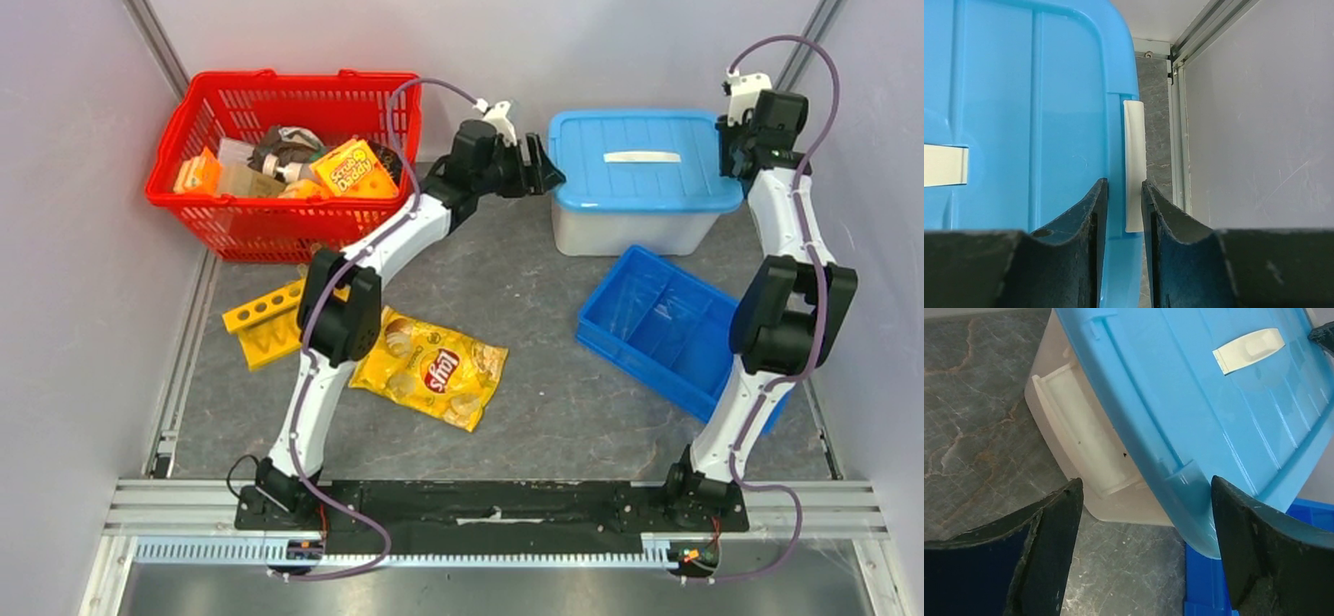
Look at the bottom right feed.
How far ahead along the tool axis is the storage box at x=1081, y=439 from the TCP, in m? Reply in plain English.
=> Measured along the approach axis, the fingertips are short of the storage box at x=1081, y=439 by 0.030 m.
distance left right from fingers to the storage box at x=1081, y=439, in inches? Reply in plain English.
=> Measured left/right from the fingertips, the storage box at x=1081, y=439 sits 1.6 in left.
